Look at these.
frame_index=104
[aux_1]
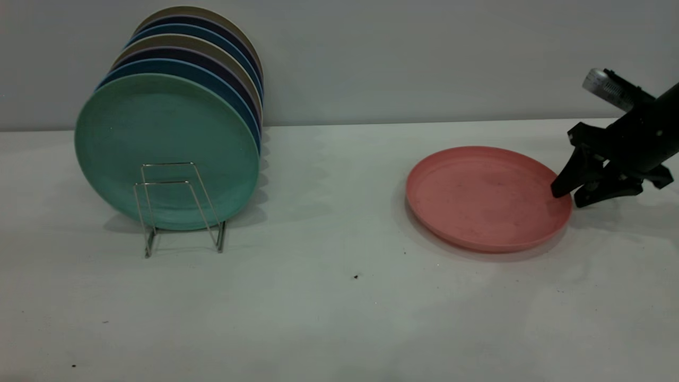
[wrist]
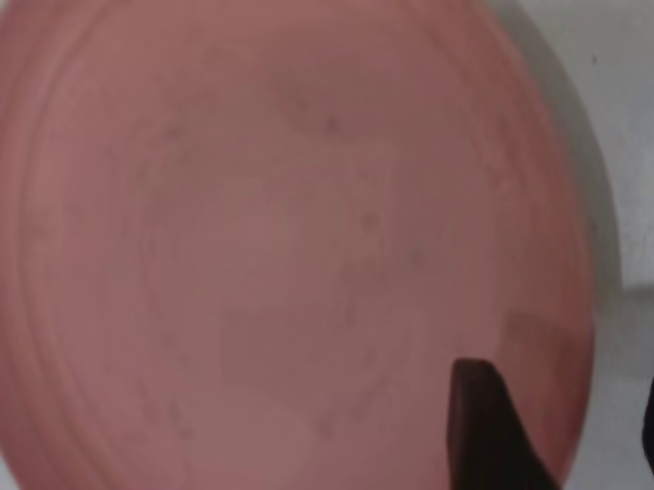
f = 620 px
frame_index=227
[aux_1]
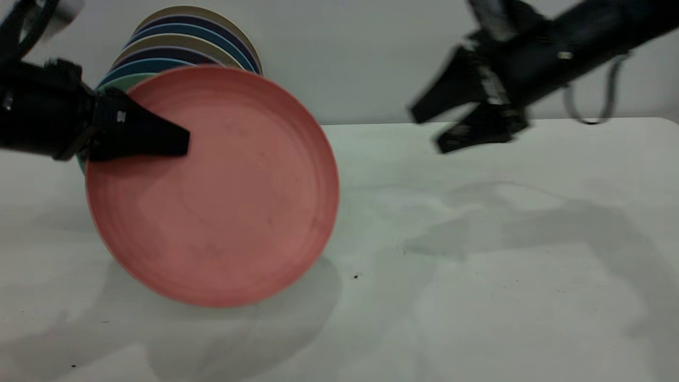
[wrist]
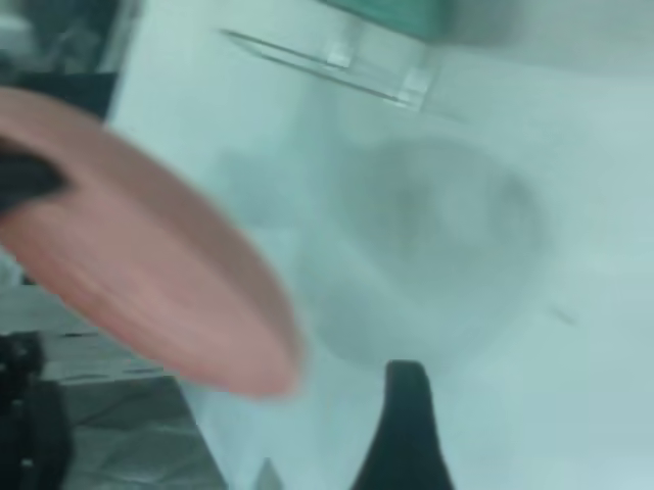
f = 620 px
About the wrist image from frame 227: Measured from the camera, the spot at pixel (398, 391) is 108 millimeters away.
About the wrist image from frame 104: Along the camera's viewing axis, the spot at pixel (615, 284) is 134 millimeters out.
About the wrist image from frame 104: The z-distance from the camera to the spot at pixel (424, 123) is 150 millimeters.
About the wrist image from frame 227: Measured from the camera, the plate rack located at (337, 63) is 429 millimeters away.
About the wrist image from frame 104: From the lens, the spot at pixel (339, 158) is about 162 millimeters away.
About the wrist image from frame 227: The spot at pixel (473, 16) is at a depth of 336 millimeters.
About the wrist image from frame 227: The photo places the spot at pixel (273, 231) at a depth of 484 millimeters.
